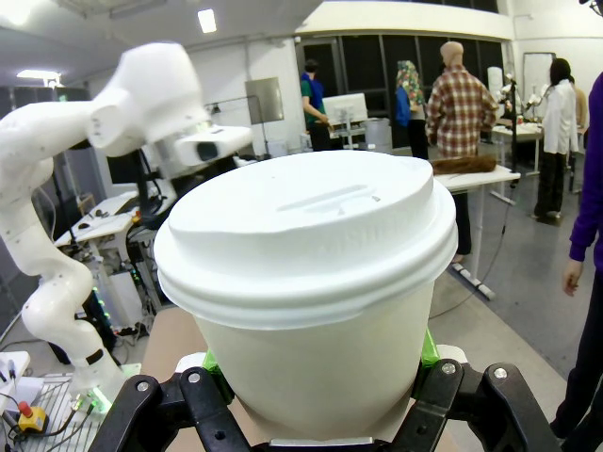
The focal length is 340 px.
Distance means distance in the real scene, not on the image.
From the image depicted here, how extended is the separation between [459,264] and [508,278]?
42.3 centimetres

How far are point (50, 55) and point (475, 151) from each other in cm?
451.3

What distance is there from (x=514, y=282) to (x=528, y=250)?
1.962ft

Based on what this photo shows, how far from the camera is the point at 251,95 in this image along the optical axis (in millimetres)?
5737

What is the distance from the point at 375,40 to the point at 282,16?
2.412 meters

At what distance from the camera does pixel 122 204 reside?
2.574m

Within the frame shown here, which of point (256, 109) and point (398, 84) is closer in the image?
point (398, 84)

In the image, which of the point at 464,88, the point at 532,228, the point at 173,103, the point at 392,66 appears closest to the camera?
the point at 173,103

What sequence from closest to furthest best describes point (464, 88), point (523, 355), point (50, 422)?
point (50, 422) → point (523, 355) → point (464, 88)

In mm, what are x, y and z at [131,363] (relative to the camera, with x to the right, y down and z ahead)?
(-1156, 882, 2014)

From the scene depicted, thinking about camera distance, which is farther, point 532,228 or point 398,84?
point 398,84

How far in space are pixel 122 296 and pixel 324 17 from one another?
5.461m

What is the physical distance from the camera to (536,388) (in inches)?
52.94

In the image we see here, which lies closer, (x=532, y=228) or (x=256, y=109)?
(x=532, y=228)

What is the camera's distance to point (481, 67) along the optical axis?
5.736 m

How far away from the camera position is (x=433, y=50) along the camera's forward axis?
19.692 feet

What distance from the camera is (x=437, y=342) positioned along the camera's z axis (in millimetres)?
1864

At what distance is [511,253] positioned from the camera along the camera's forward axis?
8.508 ft

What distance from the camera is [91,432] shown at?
2.244 feet

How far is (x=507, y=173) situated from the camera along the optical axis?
176.5 centimetres

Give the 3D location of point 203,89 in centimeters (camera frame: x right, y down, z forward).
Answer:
(-175.2, -256.1, 560.6)

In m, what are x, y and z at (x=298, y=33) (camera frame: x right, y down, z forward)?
(-0.068, -3.608, 5.479)

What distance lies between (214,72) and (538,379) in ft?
20.370
